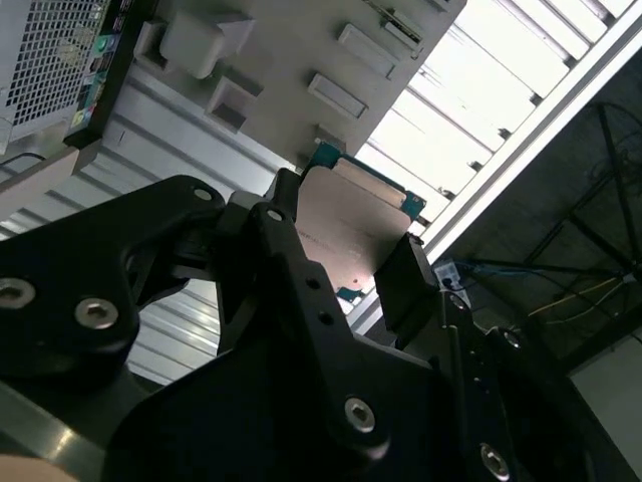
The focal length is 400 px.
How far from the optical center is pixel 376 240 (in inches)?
5.72

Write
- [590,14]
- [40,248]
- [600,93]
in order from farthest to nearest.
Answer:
[600,93] → [590,14] → [40,248]

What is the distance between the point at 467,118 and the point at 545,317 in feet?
4.64

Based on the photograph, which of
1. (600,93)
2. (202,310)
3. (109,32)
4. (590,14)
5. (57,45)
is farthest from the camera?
(600,93)

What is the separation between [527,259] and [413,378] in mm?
1493

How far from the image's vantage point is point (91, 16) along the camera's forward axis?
0.28m

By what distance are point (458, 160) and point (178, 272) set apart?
0.36 meters

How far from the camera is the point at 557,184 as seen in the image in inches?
49.98

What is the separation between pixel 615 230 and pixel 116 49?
5.081 ft

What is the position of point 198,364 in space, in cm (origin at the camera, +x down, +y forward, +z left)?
(17.5, 55.4, 17.0)

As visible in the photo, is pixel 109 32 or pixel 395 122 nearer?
pixel 109 32

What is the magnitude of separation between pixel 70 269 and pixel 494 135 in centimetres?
40.3

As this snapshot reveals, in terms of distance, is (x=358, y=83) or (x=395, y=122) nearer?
(x=358, y=83)

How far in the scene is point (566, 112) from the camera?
0.38m

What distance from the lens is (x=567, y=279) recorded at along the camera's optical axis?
142.7cm

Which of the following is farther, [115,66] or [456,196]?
[456,196]

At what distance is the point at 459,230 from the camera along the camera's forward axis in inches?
17.31

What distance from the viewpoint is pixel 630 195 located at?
1281 millimetres

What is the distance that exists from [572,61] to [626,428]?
123.2 centimetres

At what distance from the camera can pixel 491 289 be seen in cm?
144.3

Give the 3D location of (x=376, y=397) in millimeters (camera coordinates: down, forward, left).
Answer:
(26, 66, -9)

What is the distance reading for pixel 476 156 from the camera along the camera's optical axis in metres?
0.40

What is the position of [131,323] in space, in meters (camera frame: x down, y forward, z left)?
(0.013, 0.062, 0.030)
